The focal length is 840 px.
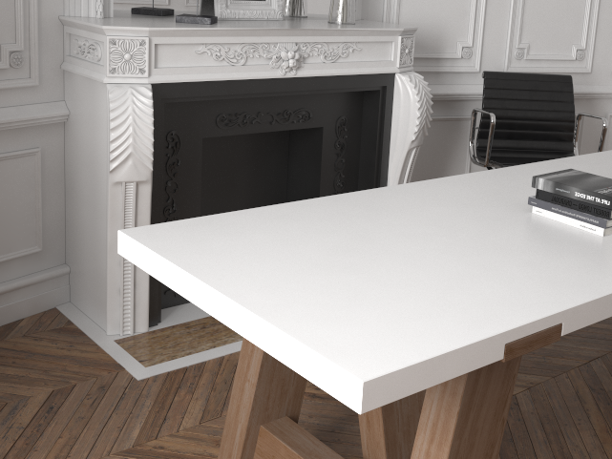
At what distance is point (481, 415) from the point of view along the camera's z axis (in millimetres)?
1751

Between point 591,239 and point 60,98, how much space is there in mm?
2107

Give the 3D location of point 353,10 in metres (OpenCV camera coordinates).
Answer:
(0.21, -0.97, 3.69)

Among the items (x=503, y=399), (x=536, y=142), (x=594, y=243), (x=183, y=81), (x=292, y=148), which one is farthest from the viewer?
(x=536, y=142)

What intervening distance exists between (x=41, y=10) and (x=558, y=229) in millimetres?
2052

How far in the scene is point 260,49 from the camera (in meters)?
3.28

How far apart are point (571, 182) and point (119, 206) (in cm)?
160

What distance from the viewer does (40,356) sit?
3081 mm

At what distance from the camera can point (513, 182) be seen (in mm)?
2680

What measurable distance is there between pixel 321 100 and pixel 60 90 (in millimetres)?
1079

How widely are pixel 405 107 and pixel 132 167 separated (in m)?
1.33

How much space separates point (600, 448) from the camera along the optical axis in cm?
262

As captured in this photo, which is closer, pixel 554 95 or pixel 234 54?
pixel 234 54

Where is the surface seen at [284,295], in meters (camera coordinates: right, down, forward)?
(-0.04, 0.13, 1.72)

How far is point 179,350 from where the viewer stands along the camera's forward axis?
10.3 ft

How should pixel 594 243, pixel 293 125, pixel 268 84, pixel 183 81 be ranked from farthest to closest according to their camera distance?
pixel 293 125
pixel 268 84
pixel 183 81
pixel 594 243

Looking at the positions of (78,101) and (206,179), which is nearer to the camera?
(78,101)

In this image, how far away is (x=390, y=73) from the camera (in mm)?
3692

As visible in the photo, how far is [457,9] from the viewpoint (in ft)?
13.9

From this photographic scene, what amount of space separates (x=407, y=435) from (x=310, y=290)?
0.59 meters

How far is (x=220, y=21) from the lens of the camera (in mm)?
3416

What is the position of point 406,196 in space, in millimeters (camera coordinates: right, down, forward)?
(294, -97, 2467)

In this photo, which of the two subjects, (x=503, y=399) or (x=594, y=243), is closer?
(x=503, y=399)
